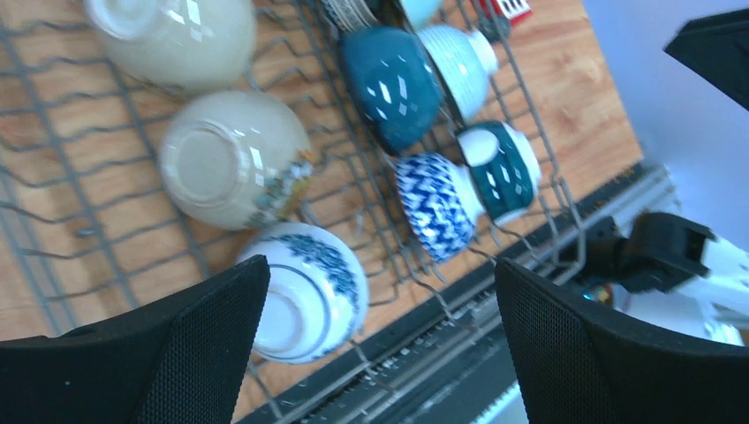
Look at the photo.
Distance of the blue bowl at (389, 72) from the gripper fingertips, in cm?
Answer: 21.3 cm.
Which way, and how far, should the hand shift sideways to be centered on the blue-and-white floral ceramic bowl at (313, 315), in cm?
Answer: Left 4.8 cm.
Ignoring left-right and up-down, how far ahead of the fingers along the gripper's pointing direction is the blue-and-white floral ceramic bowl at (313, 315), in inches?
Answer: 1.4 in.
